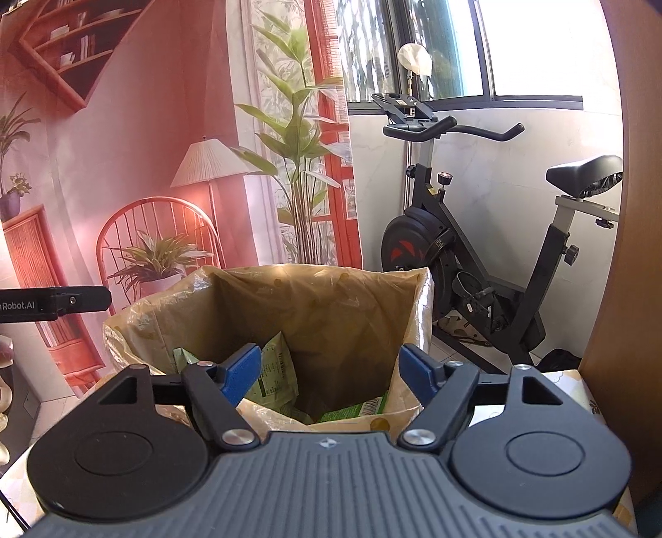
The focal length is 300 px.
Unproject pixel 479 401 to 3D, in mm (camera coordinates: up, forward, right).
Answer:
(-39, 82, 47)

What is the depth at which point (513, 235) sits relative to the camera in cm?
105.0

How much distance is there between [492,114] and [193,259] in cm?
118.1

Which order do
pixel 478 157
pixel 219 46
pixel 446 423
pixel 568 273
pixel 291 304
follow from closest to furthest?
pixel 446 423 < pixel 291 304 < pixel 219 46 < pixel 568 273 < pixel 478 157

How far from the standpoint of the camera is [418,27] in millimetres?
1232

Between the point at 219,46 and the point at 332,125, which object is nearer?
the point at 219,46

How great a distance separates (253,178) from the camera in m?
0.879

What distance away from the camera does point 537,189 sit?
34.94 inches

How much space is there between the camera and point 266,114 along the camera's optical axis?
827 mm

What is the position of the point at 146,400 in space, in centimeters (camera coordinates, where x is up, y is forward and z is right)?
(-3.3, 6.6, -4.8)

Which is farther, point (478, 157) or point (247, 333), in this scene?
point (478, 157)

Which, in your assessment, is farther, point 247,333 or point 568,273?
point 568,273

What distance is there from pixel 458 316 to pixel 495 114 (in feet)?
2.774

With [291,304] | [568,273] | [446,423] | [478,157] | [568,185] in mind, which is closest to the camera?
[446,423]

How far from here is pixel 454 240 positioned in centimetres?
101.1

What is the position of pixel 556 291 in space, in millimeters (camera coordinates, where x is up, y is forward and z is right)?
(-65, 910, 838)

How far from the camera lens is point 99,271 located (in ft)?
2.432

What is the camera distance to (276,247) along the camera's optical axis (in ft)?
3.271

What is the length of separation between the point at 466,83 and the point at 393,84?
17.46 inches

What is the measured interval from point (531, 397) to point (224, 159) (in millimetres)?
905

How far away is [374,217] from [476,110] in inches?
27.22

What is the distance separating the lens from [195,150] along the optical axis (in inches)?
30.38

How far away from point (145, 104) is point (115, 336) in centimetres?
73.0
